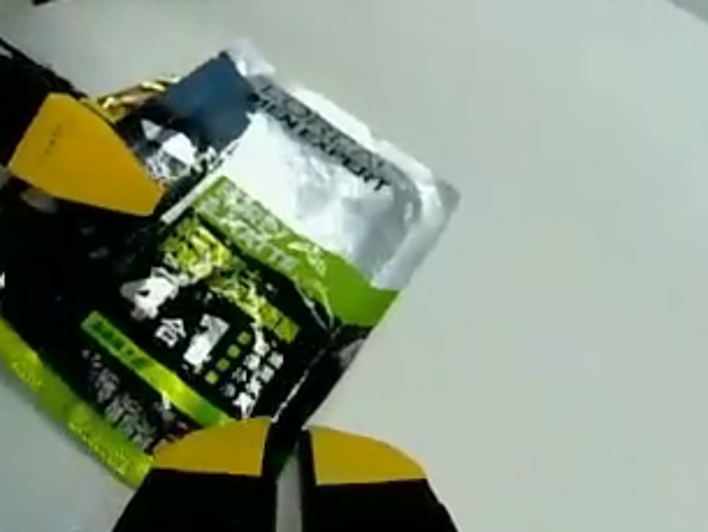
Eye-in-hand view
the green-and-silver pouch located at (219, 259) depth: 151 mm
pixel (398, 430) distance from lens: 131 mm
nearer to lens (pixel (451, 433) / pixel (286, 40)): pixel (451, 433)
camera range to pixel (532, 451): 129 mm
pixel (124, 349) range from camera: 129 mm
greater camera distance (pixel (405, 68), pixel (138, 303)): pixel (405, 68)
Distance (pixel (138, 303), the green-and-silver pouch located at (219, 259)): 30 mm
